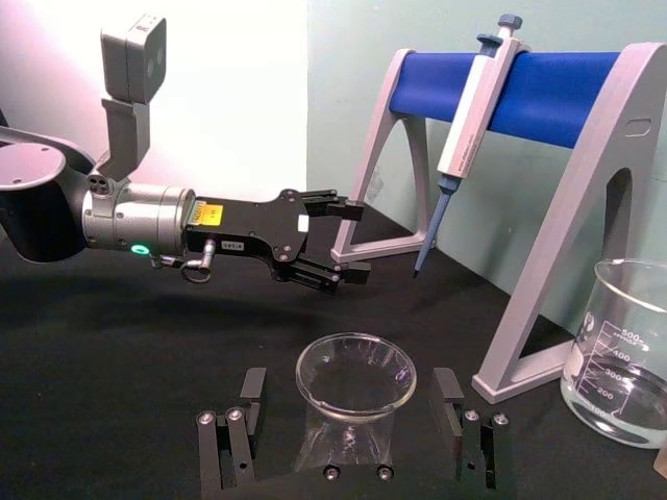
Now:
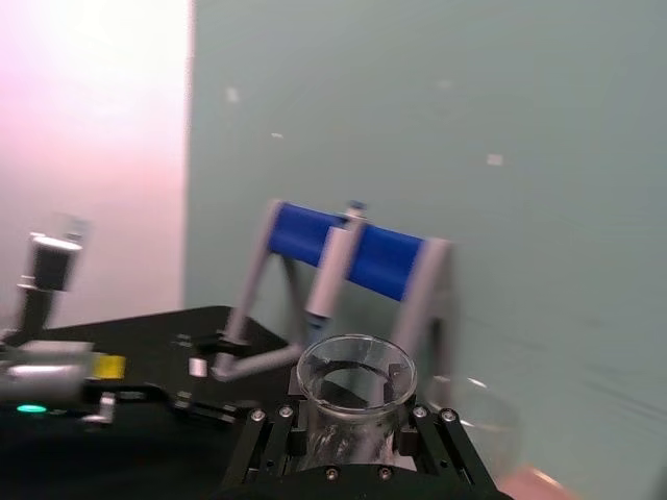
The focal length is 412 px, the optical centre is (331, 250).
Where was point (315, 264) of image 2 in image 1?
[449, 118]
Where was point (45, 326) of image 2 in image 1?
[136, 155]
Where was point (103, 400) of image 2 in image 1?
[206, 249]
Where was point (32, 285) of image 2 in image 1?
[108, 96]
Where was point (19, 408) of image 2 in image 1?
[132, 249]
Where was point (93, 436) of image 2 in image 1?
[210, 298]
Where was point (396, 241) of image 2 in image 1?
[570, 63]
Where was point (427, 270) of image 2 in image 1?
[622, 92]
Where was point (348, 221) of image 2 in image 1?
[497, 44]
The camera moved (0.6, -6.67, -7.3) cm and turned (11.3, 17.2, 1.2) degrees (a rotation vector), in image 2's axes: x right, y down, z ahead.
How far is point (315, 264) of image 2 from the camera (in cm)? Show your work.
Match in image 1: (449, 118)
Lens distortion: small
Corrected for the turn = (449, 118) rotated by (-11.3, -17.2, -1.2) degrees = (318, 206)
Parallax in y = 206 - 264 = -58 px
Pixels from centre = 206 - 250 = -44 px
Depth = (focal length * move down - pixels from centre * move ahead) / parallax = (412 * (-6.67) - (-44) * (-7.3)) / (-58) = (-2748.04 - 321.2) / (-58) = -3069.24 / (-58) = 52.9 cm
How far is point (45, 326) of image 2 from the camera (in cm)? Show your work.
Match in image 1: (136, 155)
Lens distortion: small
Corrected for the turn = (136, 155) rotated by (-11.3, -17.2, -1.2) degrees = (-39, 233)
Parallax in y = 233 - 326 = -93 px
Pixels from centre = 233 - 250 = -17 px
Depth = (focal length * move down - pixels from centre * move ahead) / parallax = (412 * (-6.67) - (-17) * (-7.3)) / (-93) = (-2748.04 - 124.1) / (-93) = -2872.14 / (-93) = 30.9 cm
